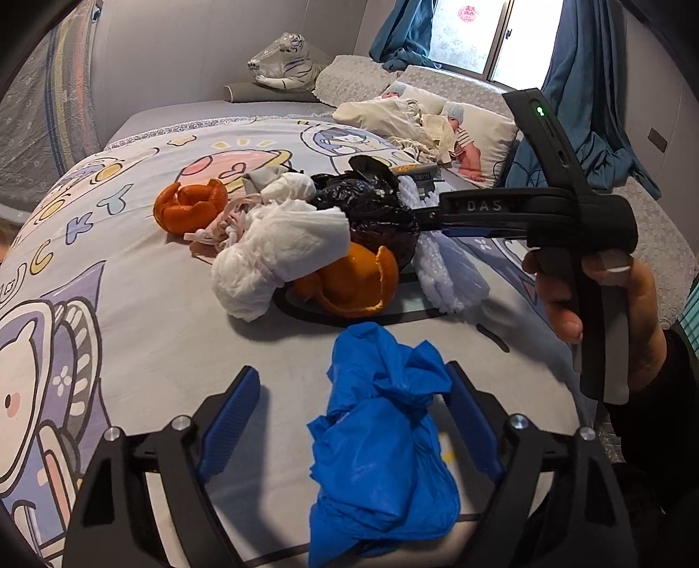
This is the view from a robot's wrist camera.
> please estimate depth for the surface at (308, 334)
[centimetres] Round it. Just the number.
15
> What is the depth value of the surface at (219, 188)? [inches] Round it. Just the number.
8
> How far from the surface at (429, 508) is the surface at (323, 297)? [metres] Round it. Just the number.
0.12
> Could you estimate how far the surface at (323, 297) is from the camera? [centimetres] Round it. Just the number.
16
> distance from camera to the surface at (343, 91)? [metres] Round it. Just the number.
1.52
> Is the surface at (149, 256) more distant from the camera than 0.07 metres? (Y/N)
Y
